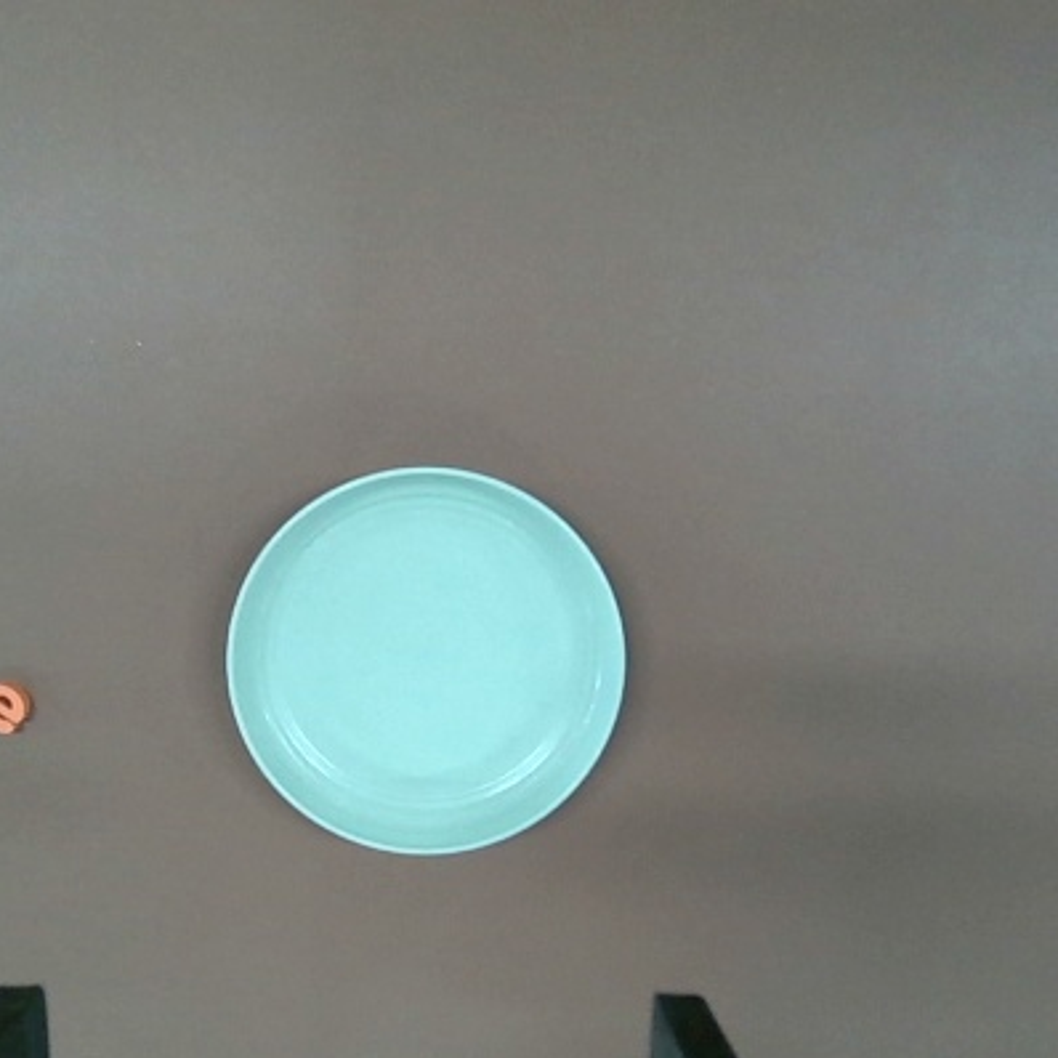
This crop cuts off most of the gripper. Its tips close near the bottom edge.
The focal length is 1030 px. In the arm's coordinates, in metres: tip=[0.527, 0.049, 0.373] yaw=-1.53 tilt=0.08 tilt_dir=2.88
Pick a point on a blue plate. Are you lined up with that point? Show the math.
Blue plate: pixel (429, 644)
Going straight down, the gripper lands at: (414, 622)
Error right in the picture ≈ 0.008 m
Error up in the picture ≈ -0.011 m
Picture right, in the arm's axes = (cos(yaw), sin(yaw)) = (cos(-1.53), sin(-1.53)) = (0.041, -0.999)
Picture up, in the arm's axes = (-sin(yaw), cos(yaw)) = (0.999, 0.041)
Move = error right · picture right + error up · picture up = 0.008 · (0.041, -0.999) + (-0.011) · (0.999, 0.041) = (-0.011, -0.008) m
New position = tip + move = (0.527, 0.049) + (-0.011, -0.008) = (0.516, 0.041) m
Length of the move = √((-0.011)² + (-0.008)²) = 0.014 m
Lined up (within 0.02 m)? 0.014 < 0.02, so yes
